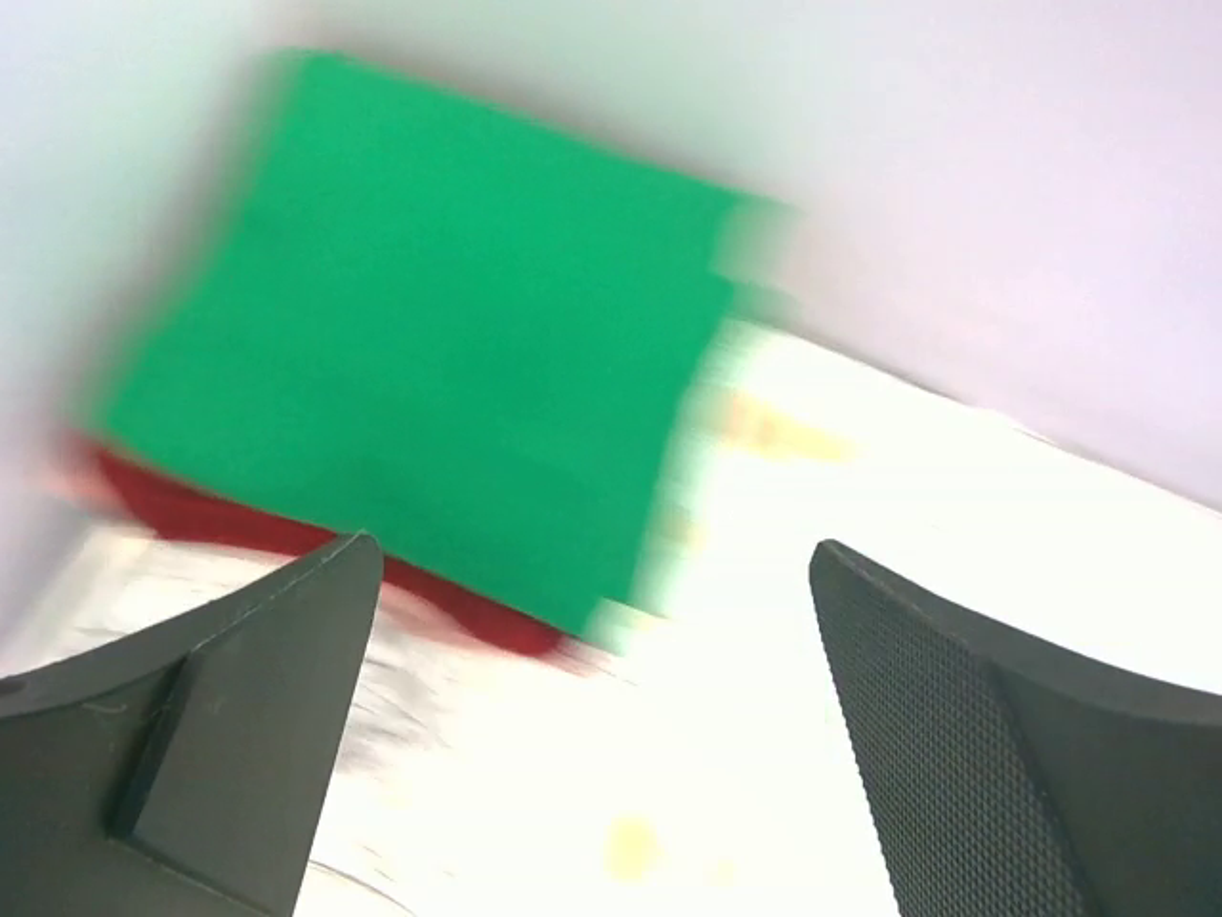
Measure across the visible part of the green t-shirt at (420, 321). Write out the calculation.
Physical span ≈ 22.3 cm
Endpoints: (218, 236), (674, 428)
Span in pixels = √((674 − 218)² + (428 − 236)²) = 495 px
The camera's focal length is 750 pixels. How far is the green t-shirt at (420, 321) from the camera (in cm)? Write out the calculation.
Distance from the camera = focal length × physical span ÷ span in pixels = 750 × 22.3 ÷ 495 = 33.8 cm
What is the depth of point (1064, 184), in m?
0.277
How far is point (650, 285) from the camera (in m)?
0.324
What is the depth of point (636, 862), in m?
0.310
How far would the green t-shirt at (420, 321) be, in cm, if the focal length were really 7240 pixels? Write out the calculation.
Distance from the camera = focal length × physical span ÷ span in pixels = 7240 × 22.3 ÷ 495 = 326.2 cm
